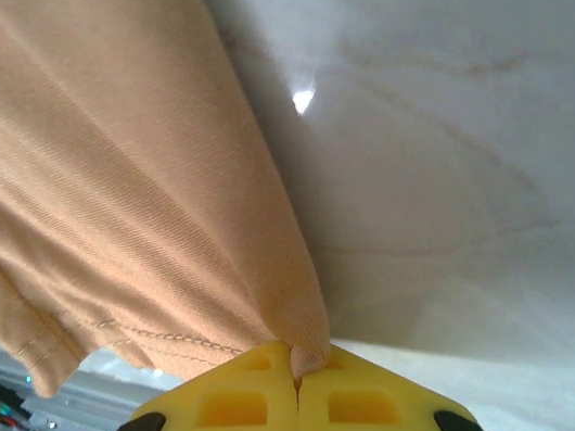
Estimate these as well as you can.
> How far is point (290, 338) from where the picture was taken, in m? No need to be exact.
About 0.08 m
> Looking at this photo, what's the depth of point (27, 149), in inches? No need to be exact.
About 3 in
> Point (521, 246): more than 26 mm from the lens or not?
Yep
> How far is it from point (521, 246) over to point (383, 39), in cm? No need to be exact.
About 4 cm
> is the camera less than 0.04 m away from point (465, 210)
Nope
